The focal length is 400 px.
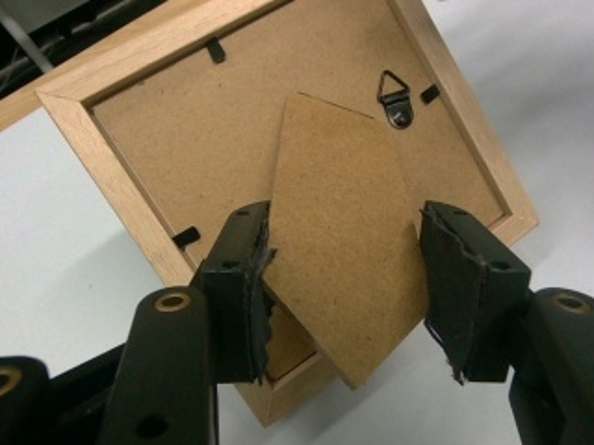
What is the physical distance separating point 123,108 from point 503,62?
207mm

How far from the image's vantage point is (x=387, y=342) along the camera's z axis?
8.1cm

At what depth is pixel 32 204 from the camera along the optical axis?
243 mm

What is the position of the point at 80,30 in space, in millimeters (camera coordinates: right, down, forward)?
(-913, -814, 1711)

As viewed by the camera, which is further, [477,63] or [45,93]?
[477,63]

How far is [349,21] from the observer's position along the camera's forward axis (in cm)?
13.1

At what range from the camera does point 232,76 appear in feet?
0.388

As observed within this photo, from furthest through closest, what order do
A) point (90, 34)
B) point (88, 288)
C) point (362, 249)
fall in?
point (90, 34), point (88, 288), point (362, 249)

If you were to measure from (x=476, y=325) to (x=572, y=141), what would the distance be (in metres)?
0.156

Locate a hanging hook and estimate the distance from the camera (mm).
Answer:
(396, 91), 135 mm

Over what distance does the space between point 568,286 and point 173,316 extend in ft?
0.480

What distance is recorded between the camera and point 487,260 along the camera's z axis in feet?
0.230

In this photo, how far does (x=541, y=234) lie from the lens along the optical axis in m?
0.160

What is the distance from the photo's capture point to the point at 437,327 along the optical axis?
86 millimetres

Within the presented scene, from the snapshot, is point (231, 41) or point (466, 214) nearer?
point (466, 214)

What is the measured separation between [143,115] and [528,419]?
11.0 cm

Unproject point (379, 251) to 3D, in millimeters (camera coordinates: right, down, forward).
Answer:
(19, 7, 93)

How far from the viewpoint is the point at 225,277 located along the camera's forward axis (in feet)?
0.225
